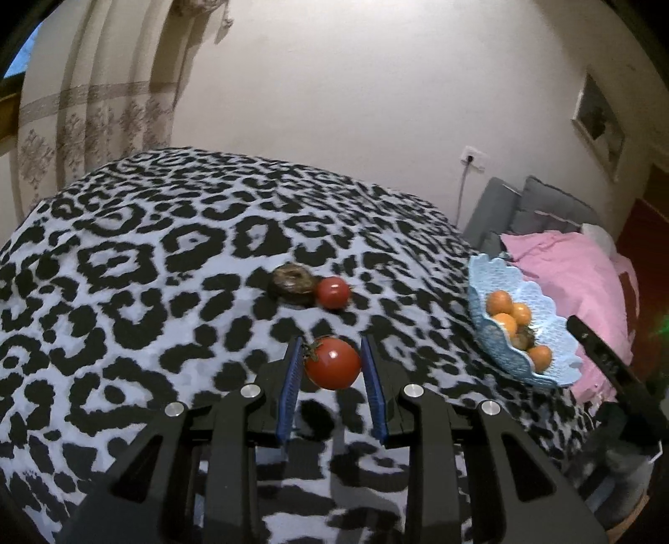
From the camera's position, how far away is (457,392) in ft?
0.628

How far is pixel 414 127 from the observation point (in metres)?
1.038

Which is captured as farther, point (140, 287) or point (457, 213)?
point (457, 213)

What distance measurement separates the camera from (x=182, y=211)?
260mm

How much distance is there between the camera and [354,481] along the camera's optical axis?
0.392ft

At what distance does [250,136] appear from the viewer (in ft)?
3.309

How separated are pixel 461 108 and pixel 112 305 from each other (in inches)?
57.27

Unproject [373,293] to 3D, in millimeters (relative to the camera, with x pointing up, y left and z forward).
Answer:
(-18, -43, 262)

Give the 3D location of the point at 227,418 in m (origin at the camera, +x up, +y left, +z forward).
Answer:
(-0.040, 0.029, 0.060)

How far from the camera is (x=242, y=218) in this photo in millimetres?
284

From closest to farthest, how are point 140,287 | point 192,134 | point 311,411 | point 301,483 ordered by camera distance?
point 301,483 → point 311,411 → point 140,287 → point 192,134

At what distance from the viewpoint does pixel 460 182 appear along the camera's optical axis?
1223mm

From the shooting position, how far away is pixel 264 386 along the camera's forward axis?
0.261 ft

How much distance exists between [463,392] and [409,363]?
0.198 ft

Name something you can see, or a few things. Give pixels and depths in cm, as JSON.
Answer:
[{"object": "tomato", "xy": [332, 363], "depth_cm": 10.3}, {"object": "basket", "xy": [494, 356], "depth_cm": 21.9}]

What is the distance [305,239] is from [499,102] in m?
1.446

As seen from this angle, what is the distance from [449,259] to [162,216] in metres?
0.408

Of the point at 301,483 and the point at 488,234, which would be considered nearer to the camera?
the point at 301,483
